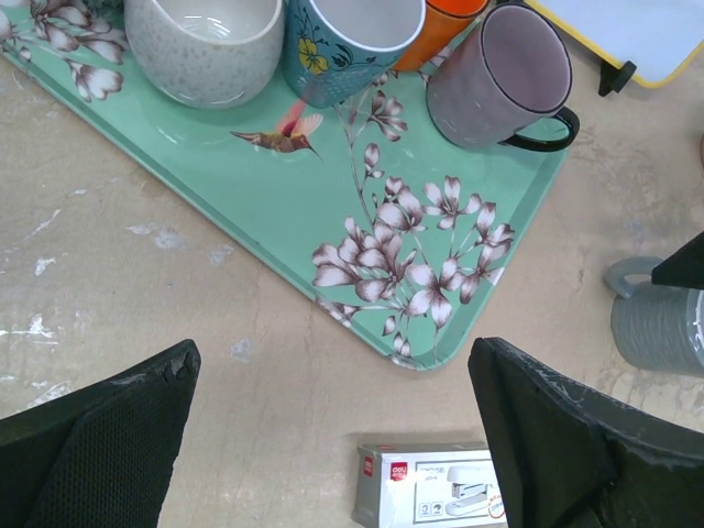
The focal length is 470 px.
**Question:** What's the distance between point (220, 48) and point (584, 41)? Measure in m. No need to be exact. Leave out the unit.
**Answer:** 0.40

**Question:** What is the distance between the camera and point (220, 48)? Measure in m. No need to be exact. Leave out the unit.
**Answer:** 0.27

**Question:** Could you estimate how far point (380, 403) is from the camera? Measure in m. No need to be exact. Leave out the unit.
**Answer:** 0.36

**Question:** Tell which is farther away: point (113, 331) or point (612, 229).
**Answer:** point (612, 229)

